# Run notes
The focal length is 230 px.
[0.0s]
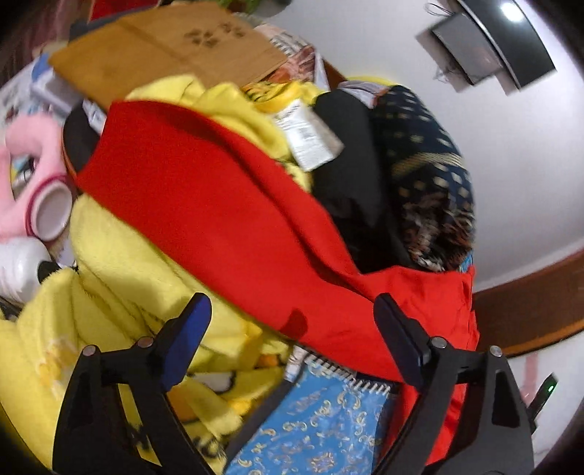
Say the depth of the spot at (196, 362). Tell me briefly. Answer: 12.9 cm or so.
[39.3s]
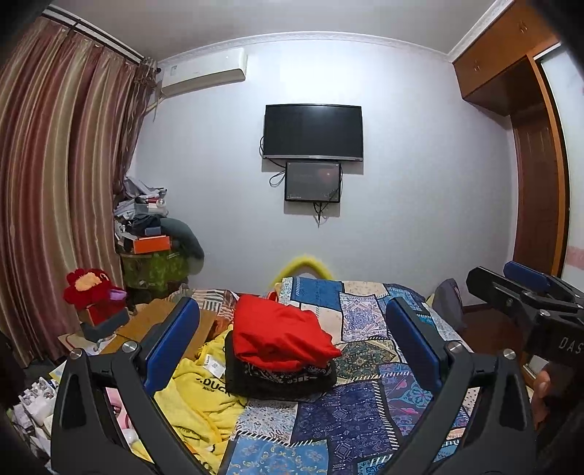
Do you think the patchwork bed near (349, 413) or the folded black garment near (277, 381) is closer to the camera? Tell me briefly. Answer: Looks like the patchwork bed.
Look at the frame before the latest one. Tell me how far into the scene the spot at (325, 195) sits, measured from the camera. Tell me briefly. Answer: Maybe 19.2 cm.
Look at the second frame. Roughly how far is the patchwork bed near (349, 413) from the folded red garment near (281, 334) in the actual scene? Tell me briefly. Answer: roughly 23.4 cm
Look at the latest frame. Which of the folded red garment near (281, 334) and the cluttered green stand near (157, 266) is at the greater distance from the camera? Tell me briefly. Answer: The farther one is the cluttered green stand.
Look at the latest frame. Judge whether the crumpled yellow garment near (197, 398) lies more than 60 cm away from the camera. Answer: no
